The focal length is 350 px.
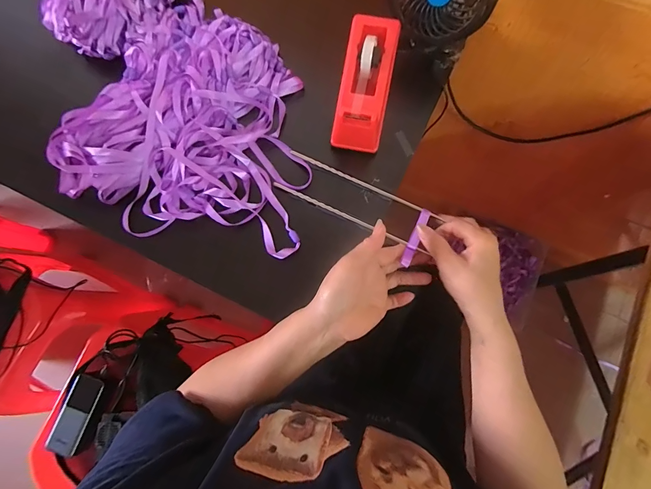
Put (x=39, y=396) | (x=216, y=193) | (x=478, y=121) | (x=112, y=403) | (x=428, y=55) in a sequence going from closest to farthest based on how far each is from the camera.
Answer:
(x=216, y=193)
(x=428, y=55)
(x=112, y=403)
(x=478, y=121)
(x=39, y=396)

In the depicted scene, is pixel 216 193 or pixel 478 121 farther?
pixel 478 121

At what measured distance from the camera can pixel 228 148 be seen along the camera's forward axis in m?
0.445

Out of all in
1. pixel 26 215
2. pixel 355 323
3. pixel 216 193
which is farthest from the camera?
pixel 26 215

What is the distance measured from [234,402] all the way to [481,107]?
25.88 inches

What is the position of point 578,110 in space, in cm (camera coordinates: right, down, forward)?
(43.4, -22.9, 59.7)

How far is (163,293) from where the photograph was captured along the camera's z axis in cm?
119.3

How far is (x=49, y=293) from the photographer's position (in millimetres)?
750

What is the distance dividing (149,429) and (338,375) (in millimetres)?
293

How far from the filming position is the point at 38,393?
802 millimetres

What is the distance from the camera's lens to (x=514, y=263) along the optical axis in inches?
40.78

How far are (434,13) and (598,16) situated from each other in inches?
8.97

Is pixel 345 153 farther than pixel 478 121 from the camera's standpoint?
No

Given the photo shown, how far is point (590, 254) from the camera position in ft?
3.038

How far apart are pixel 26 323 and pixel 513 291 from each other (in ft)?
3.979

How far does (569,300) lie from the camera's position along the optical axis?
100.5cm

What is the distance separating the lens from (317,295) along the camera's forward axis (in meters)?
0.367

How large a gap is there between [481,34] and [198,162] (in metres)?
0.466

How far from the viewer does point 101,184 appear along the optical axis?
1.428 feet

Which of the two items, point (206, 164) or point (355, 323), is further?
point (206, 164)

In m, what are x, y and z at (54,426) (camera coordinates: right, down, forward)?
(-0.487, 0.326, 0.625)

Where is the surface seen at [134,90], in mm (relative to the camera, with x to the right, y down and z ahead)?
(-242, -195, 440)

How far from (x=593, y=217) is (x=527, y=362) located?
0.513 m
